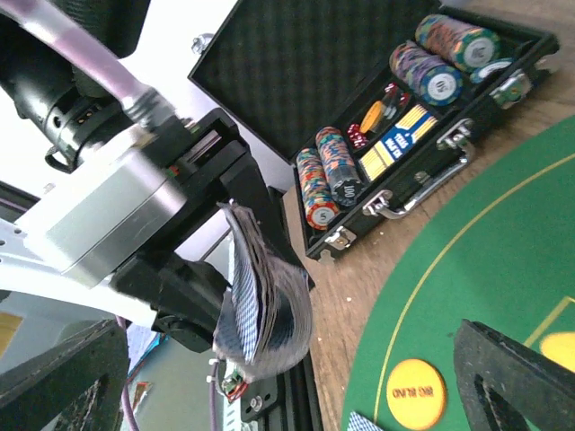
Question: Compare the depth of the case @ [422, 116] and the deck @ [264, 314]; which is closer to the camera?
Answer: the deck

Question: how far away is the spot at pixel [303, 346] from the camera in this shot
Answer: 5.6 in

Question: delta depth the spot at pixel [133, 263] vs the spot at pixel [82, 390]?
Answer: 3.3 in

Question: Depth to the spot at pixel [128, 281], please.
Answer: 6.3 in

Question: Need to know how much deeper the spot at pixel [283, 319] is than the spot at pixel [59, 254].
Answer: 1.6 in

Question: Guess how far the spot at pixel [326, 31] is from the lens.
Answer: 18.9 in

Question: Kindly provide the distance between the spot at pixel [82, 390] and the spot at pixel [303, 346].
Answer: 3.4 in

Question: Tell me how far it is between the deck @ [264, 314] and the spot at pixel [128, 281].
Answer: 2.8 in

